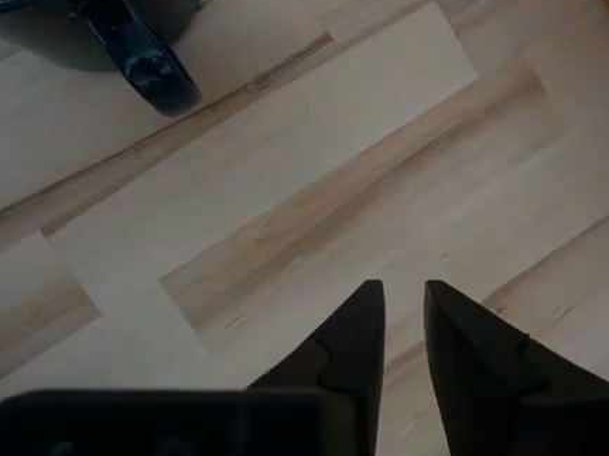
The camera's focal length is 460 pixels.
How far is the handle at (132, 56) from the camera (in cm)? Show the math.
True size ≈ 1.5 cm
Edges: (119, 68), (156, 38)
Size in pixels = √((156 - 119)² + (68 - 38)²) = 48 px
Depth = focal length × true size / size in pixels = 460 × 1.5 / 48 = 14.4 cm
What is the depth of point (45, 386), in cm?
20.4
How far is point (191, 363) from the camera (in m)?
0.21
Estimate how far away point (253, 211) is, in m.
0.21
